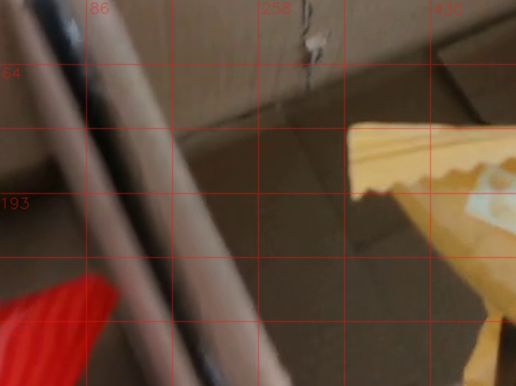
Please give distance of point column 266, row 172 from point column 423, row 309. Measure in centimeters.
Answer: 9.5
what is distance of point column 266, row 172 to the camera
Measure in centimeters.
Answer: 41.4
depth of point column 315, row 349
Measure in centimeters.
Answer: 38.4
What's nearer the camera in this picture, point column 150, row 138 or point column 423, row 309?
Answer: point column 150, row 138
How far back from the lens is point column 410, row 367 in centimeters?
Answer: 38.2
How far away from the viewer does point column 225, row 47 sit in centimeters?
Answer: 35.9
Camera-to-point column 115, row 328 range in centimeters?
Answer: 38.2
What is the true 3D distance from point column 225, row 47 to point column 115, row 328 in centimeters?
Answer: 12.8
